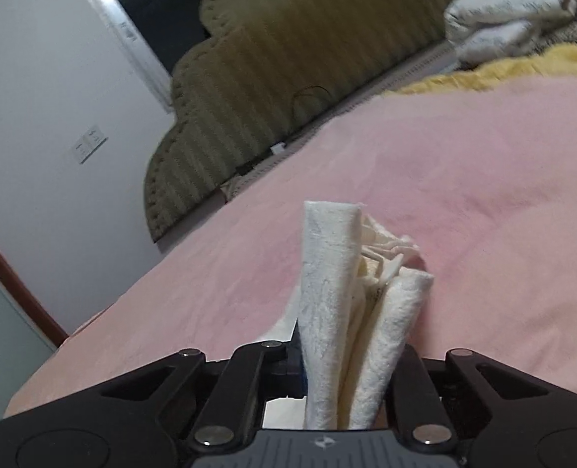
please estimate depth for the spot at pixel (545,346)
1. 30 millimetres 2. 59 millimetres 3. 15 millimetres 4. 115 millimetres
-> 4
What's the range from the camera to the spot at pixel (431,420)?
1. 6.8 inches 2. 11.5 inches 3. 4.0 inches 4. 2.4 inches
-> 4
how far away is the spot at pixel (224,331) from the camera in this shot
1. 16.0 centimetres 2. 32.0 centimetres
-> 2
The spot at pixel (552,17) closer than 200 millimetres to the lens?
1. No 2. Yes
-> 1
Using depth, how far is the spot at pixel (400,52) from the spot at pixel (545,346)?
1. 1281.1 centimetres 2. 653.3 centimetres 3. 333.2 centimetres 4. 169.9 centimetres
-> 4
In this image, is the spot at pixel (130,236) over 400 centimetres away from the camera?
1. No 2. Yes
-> 1
